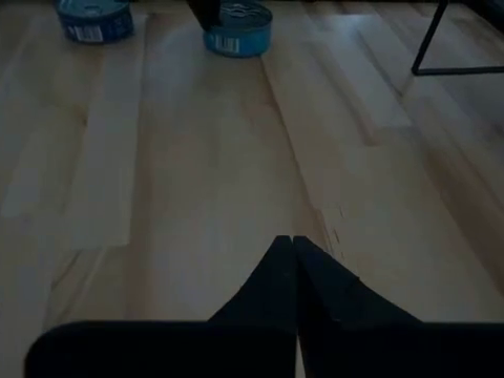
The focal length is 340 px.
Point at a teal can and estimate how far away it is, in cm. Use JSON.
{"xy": [237, 30], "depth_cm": 38.9}
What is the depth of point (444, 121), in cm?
35.9
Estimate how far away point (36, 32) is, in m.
0.414
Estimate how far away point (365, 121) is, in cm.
34.9
